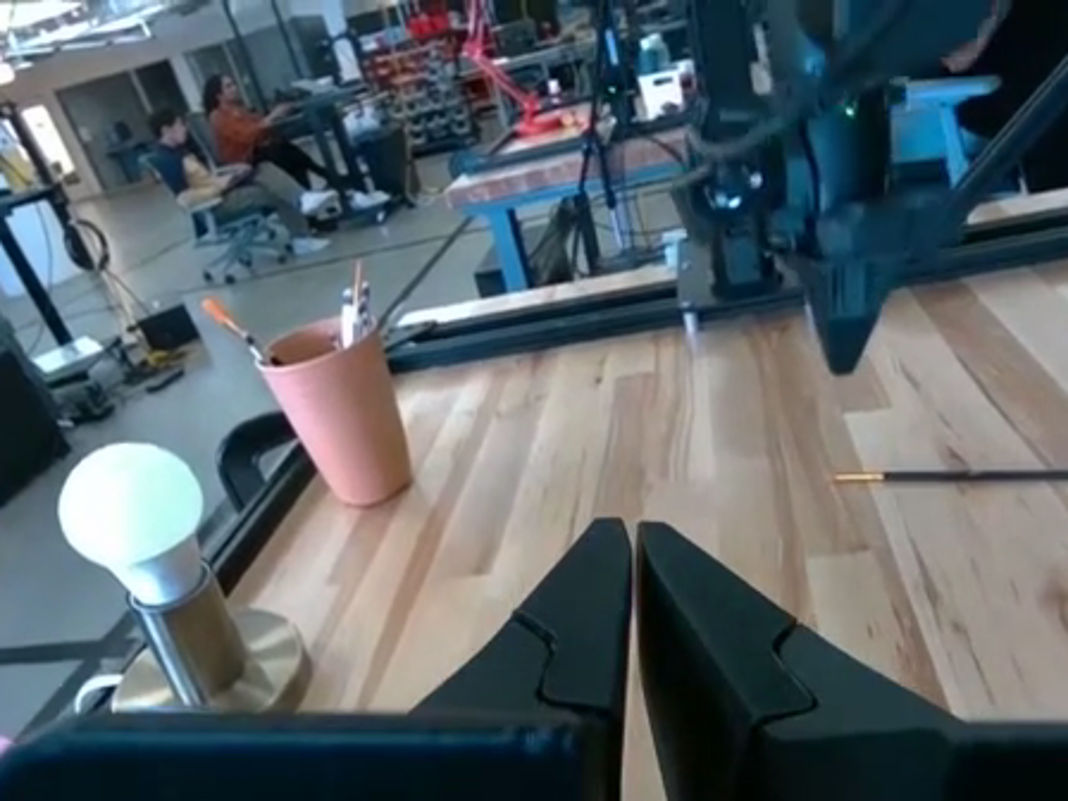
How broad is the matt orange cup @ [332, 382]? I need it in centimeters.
Somewhere near 7.2 cm.
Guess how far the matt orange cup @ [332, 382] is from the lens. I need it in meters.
Somewhere near 0.511 m.
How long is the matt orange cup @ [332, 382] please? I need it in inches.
Looks like 5.4 in.
